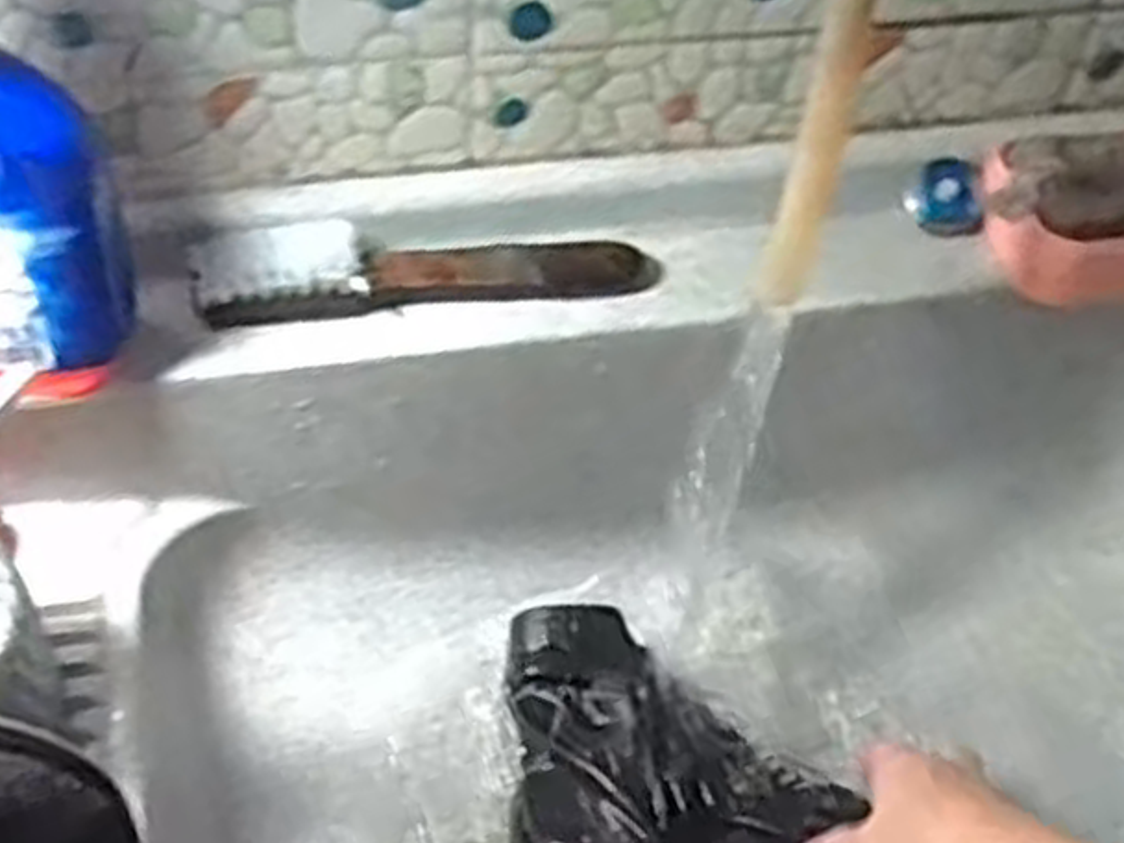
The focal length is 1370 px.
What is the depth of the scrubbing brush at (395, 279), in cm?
63.0
